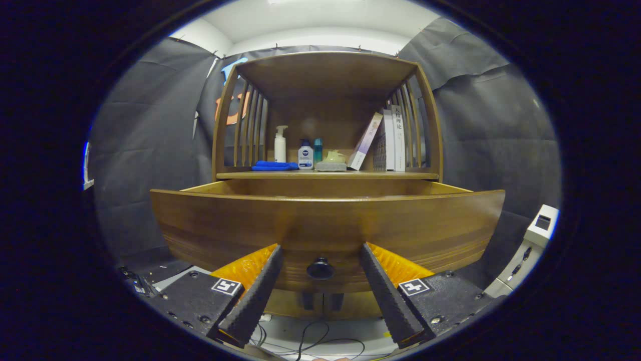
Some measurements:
[request] Between the point at [198, 143] and the point at [418, 169], what's the distance?
Options: 27.2 in | 53.5 in
[reply] 53.5 in
[request] Between the point at [409, 74] and the point at [342, 134], what's the distance?
Options: 9.2 in | 16.2 in | 50.7 in | 28.6 in
[reply] 16.2 in
[request] Between the point at [235, 134] and the point at [248, 233], what's the distance?
Options: 15.9 in | 8.1 in | 4.1 in | 2.1 in
[reply] 15.9 in
[request] What's the z-distance of the point at [409, 74] from the camera?
Options: 14.1 in | 30.6 in
[reply] 14.1 in
[request] What's the depth of the point at [342, 134] in this frame?
Options: 16.5 in | 26.1 in | 10.4 in
[reply] 26.1 in
[request] what is distance of the point at [248, 233] to the camera
Options: 9.9 in | 6.0 in
[reply] 6.0 in
[request] Is the point at [266, 213] nearer to the camera than the point at [198, 143], or the other way round?
Options: the point at [198, 143] | the point at [266, 213]
[reply] the point at [266, 213]
